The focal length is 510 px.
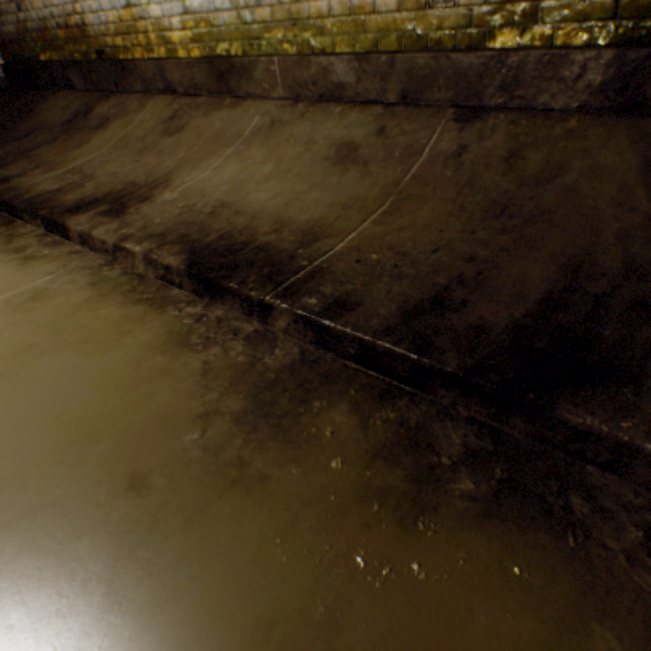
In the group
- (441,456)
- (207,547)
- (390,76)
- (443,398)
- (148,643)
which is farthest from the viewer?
(390,76)

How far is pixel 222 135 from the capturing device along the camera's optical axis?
3108mm

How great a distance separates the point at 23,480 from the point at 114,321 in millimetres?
743

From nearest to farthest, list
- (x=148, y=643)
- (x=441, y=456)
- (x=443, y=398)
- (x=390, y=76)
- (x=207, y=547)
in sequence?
(x=148, y=643) → (x=207, y=547) → (x=441, y=456) → (x=443, y=398) → (x=390, y=76)

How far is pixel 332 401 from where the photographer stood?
1486mm

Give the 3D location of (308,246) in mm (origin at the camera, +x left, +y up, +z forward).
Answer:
(60, 326, 2027)

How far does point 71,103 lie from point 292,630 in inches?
192

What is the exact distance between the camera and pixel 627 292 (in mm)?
1415

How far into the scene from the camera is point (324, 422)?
4.67 feet

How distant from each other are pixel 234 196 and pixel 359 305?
1227 millimetres

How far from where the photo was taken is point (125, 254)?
7.84ft

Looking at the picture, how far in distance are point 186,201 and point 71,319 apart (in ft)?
2.88

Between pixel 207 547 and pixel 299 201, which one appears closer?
pixel 207 547

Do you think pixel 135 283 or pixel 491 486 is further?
pixel 135 283

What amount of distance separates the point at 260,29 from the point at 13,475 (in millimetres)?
2799

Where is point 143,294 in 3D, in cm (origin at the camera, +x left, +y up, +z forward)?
(75, 14, 220)

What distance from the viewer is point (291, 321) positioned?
1730 millimetres

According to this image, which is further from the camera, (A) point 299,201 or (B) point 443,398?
(A) point 299,201

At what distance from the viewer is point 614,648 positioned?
2.91 feet

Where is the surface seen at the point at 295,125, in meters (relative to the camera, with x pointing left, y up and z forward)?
(0.16, 1.13, 2.79)

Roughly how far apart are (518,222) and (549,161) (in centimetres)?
33

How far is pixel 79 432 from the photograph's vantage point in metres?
1.54

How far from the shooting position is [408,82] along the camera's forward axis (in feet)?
8.08
